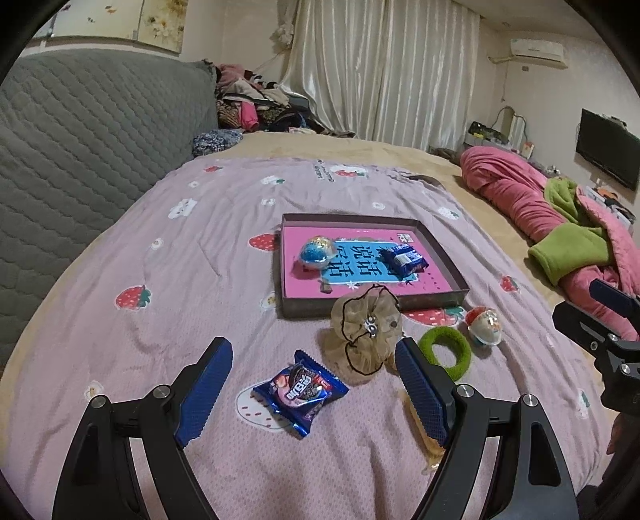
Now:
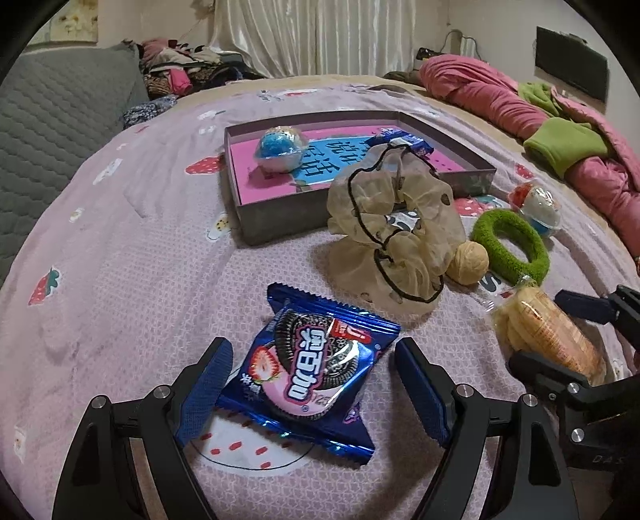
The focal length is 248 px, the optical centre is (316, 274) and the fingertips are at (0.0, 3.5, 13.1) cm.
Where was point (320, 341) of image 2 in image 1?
[308, 381]
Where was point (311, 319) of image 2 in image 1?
[308, 371]
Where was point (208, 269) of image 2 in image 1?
[260, 329]
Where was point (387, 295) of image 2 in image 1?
[346, 366]
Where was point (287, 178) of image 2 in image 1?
[317, 274]
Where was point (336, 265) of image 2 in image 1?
[327, 344]
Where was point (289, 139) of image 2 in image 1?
[324, 251]
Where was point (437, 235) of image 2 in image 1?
[382, 342]
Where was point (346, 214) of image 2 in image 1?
[338, 321]
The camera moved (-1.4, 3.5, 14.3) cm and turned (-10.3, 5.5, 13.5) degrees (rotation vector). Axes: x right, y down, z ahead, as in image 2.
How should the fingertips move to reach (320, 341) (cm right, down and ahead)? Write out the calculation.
Match in image 1: (308, 381)
Lens distortion: too large to triangulate
Estimated depth ≈ 10.4 cm
Right of the camera = (x − centre x) × depth / focal length = (320 − 316) × 10.4 / 248 = 0.2 cm
Down from the camera = (y − centre y) × depth / focal length = (341 − 274) × 10.4 / 248 = 2.8 cm
Offset = (right, down, depth) − fingertips = (0.2, 2.8, 10.4) − (0.0, 3.5, 13.1) = (0.2, -0.7, -2.7) cm
Between the fingers? maybe
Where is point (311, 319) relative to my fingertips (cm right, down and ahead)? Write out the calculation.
Match in image 1: (308, 371)
Lens distortion: small
Without the rotation = (308, 371) rotated by (10.3, -5.5, -13.5) degrees = (302, 325)
Disparity in x = 302 − 311 = -9 px, too small to triangulate
Estimated depth ≈ 11.1 cm
Right of the camera = (x − centre x) × depth / focal length = (311 − 316) × 11.1 / 248 = -0.2 cm
Down from the camera = (y − centre y) × depth / focal length = (319 − 274) × 11.1 / 248 = 2.0 cm
Offset = (right, down, depth) − fingertips = (-0.2, 2.0, 11.1) − (0.0, 3.5, 13.1) = (-0.2, -1.5, -2.0) cm
Between the fingers? no
